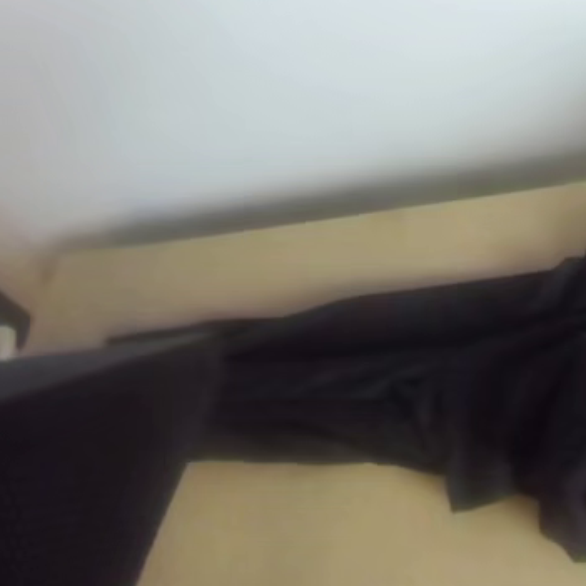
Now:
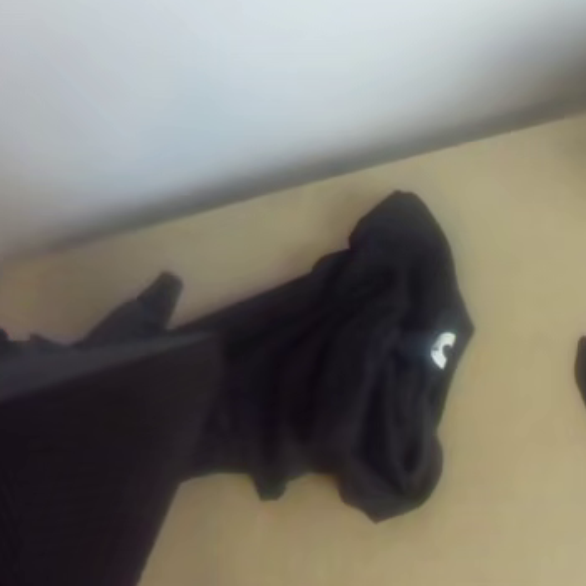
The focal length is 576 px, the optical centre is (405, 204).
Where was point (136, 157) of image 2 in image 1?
[215, 159]
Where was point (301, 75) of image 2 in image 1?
[401, 95]
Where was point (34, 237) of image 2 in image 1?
[96, 225]
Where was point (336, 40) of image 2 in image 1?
[442, 64]
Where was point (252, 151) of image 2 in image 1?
[340, 164]
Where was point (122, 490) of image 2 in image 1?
on the gripper
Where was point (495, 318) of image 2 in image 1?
out of view
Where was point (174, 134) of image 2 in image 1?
[259, 140]
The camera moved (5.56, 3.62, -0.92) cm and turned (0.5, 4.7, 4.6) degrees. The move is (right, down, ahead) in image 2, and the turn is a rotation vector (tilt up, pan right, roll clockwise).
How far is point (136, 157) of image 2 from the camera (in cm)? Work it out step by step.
Match in image 1: (215, 159)
Lens distortion: too large to triangulate
Depth: about 77.4 cm
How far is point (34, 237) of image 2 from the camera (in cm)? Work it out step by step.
Match in image 1: (96, 225)
Lens distortion: too large to triangulate
Depth: about 95.5 cm
